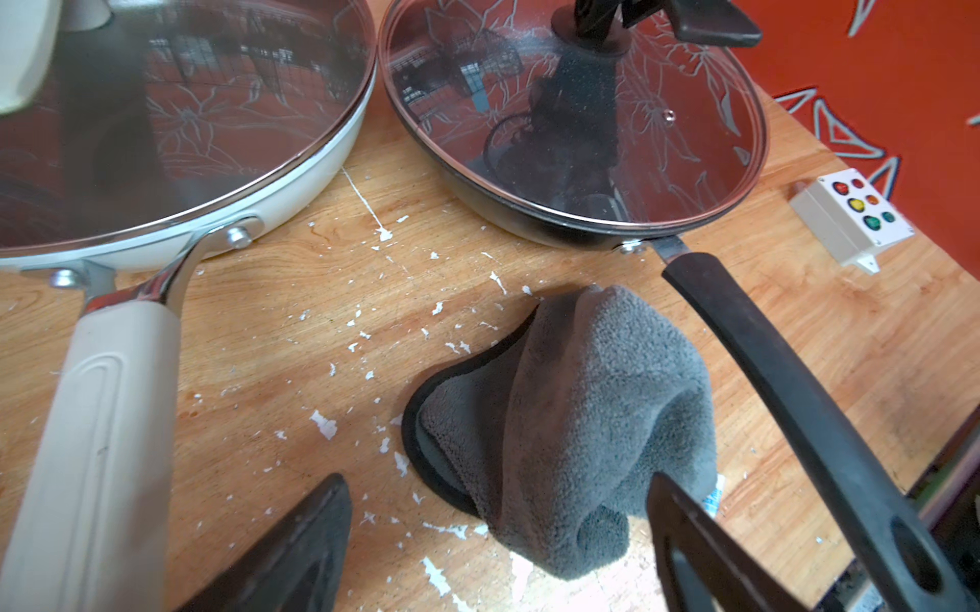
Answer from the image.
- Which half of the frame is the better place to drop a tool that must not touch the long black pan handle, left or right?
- Left
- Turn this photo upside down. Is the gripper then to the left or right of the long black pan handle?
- Right
